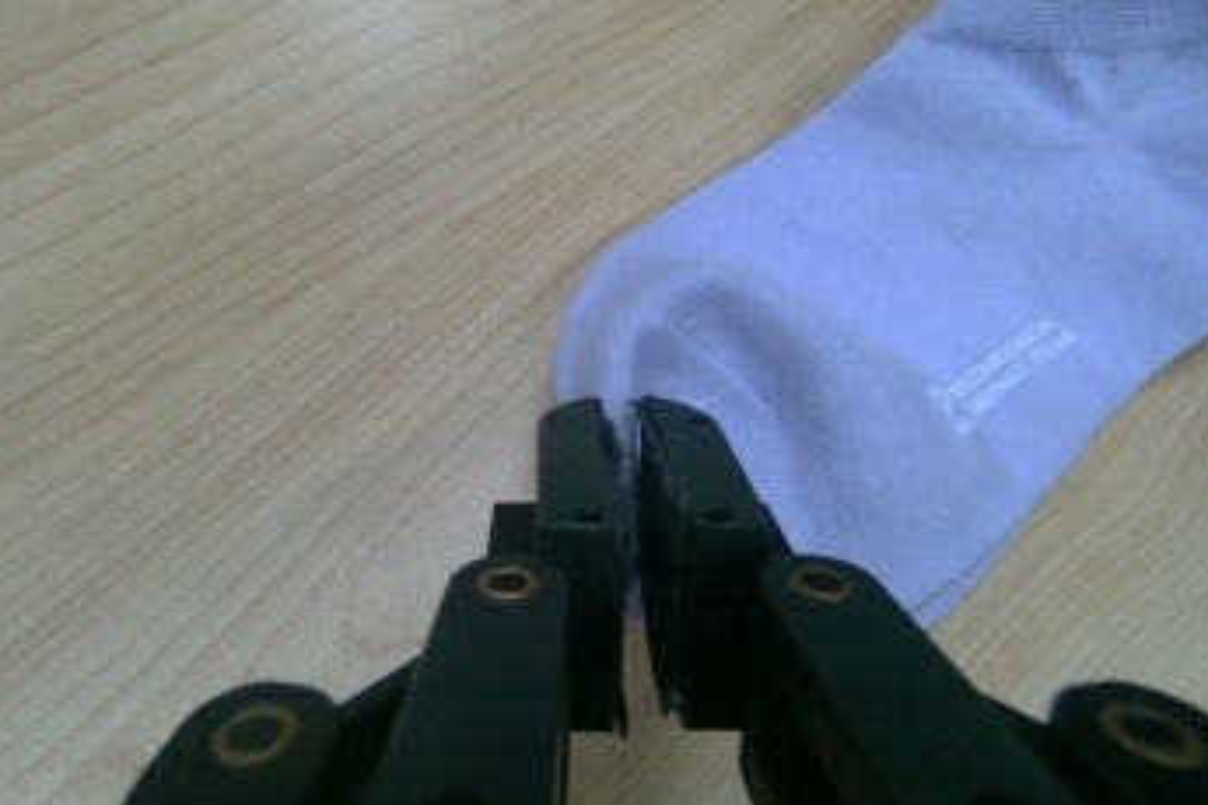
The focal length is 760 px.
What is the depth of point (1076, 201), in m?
0.16
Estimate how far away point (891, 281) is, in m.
0.14
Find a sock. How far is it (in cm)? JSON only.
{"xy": [912, 299], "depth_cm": 14.1}
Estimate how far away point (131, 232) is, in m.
0.14
